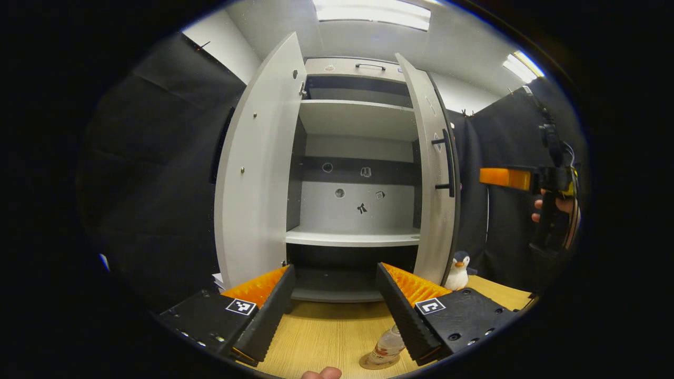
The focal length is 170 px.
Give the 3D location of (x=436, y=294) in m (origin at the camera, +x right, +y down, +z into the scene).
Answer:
(0.068, 0.078, 0.077)

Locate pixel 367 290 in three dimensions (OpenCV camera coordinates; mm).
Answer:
(98, 344, 428)

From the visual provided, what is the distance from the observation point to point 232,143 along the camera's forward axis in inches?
6.28

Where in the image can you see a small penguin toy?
(458, 263)

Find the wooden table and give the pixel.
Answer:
(326, 331)

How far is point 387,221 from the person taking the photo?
0.664 m

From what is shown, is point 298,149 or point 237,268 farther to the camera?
point 298,149

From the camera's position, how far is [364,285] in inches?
18.50

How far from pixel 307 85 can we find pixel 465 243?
1.323 meters

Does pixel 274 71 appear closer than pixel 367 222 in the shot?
Yes

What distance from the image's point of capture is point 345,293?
413 millimetres

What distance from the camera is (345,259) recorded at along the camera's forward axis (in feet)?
2.102

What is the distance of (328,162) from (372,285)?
0.541 metres

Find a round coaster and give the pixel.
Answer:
(375, 363)

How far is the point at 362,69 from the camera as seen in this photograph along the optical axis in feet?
1.510

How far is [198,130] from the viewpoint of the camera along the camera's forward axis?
1.857 feet

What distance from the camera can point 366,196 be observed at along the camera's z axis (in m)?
0.662

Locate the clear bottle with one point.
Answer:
(386, 345)

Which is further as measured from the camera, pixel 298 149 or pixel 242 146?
pixel 298 149

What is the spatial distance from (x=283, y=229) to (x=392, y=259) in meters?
0.517

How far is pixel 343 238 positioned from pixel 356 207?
0.238 metres
